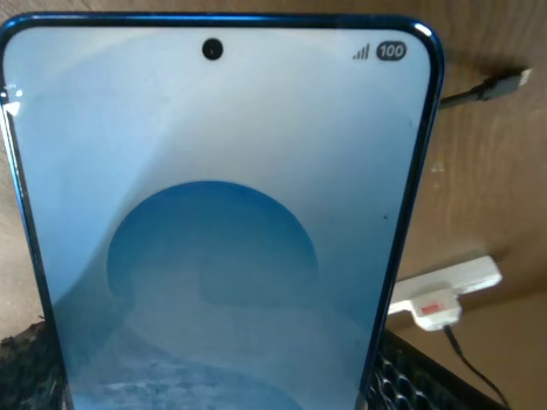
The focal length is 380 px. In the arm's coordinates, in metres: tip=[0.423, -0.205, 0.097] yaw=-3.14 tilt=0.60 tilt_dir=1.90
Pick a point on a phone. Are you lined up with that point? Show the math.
Phone: at (216, 134)
Going straight down, the gripper lands at: (217, 346)
Error right in the image ≈ 0.005 m
Error up in the image ≈ 0.048 m
Image right, in the arm's axes = (cos(yaw), sin(yaw)) = (cos(-3.14), sin(-3.14)) = (-1.000, -0.002)
Image up, in the arm's axes = (-sin(yaw), cos(yaw)) = (0.002, -1.000)
Move = error right × image right + error up × image up = 0.005 × (-1.000, -0.002) + 0.048 × (0.002, -1.000) = (-0.005, -0.048) m
Goal = tip + move = (0.423, -0.205) + (-0.005, -0.048) = (0.418, -0.253) m
Distance to move = √((-0.005)² + (-0.048)²) = 0.048 m
Lined up (within 0.02 m)? 0.048 ≥ 0.02, so no
